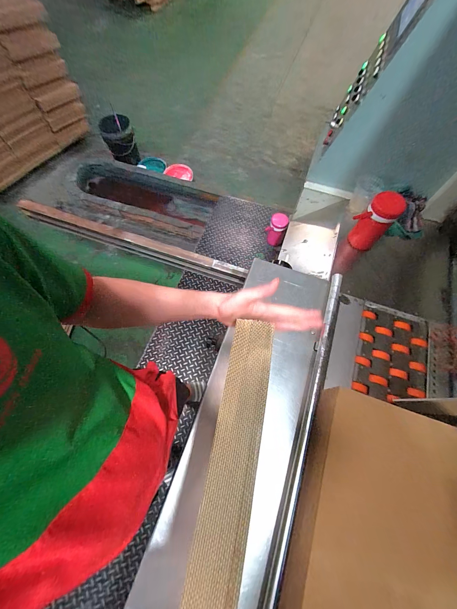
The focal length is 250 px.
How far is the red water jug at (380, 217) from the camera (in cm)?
100.1
